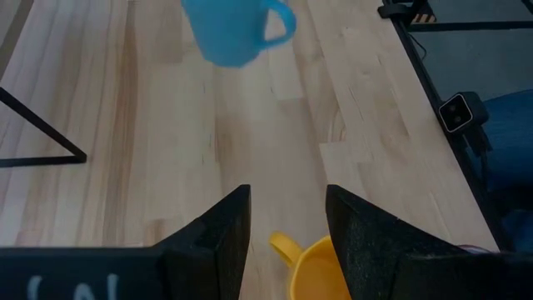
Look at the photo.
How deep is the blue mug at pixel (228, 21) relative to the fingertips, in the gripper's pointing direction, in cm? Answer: 14.7 centimeters
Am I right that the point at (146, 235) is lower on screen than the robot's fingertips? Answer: yes
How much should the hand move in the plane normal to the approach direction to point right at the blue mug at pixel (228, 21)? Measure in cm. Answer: left by 4.3 centimeters, up by 8.2 centimeters
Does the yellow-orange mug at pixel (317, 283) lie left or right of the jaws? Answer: right
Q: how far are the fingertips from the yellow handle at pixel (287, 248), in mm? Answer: 147 millimeters
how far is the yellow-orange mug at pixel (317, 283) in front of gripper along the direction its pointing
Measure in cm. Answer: 13.4 centimeters
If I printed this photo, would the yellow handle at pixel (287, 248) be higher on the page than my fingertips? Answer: no
